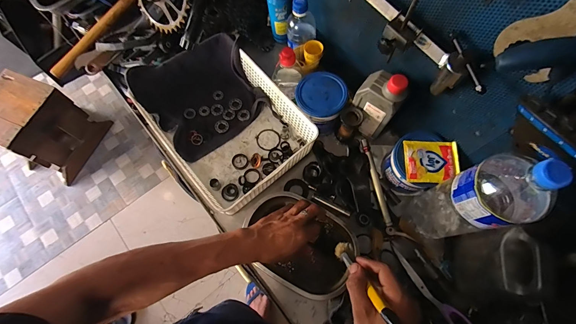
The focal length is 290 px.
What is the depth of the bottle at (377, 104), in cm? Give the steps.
Opposite edges: (403, 75), (360, 132)
Actual size across the view ≈ 13.9 cm
Size in the image = sqrt((403 - 360)^2 + (132 - 75)^2) = 71 px
Depth = focal length * actual size / size in the image = 290 * 13.9 / 71 = 56.8 cm
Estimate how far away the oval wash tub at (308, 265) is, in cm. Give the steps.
Opposite edges: (244, 220), (346, 277)
Actual size across the view ≈ 22.3 cm
Size in the image = sqrt((346 - 244)^2 + (277 - 220)^2) = 117 px
Depth = focal length * actual size / size in the image = 290 * 22.3 / 117 = 55.3 cm
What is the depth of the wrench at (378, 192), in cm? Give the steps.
Opposite edges: (363, 138), (392, 235)
Actual size across the view ≈ 20.4 cm
Size in the image = sqrt((392 - 363)^2 + (235 - 138)^2) = 101 px
Depth = focal length * actual size / size in the image = 290 * 20.4 / 101 = 58.6 cm
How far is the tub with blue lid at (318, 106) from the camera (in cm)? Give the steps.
Opposite edges: (322, 71), (322, 133)
Actual size across the view ≈ 13.3 cm
Size in the image = 133 - 71 = 62 px
Depth = focal length * actual size / size in the image = 290 * 13.3 / 62 = 62.2 cm
